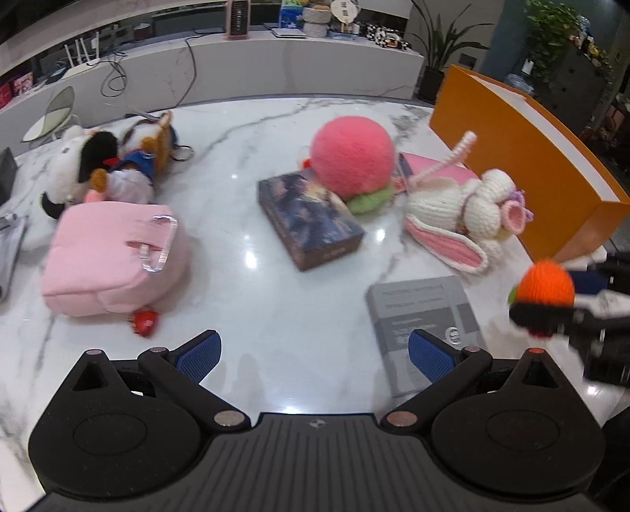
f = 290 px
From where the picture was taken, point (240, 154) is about 30.8 centimetres away.
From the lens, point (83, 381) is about 6.6 centimetres away.
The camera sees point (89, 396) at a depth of 5.6 centimetres.
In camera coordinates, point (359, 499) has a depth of 3.9 centimetres.
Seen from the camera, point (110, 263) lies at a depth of 15.6 centimetres.
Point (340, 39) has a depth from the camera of 117.6 centimetres.
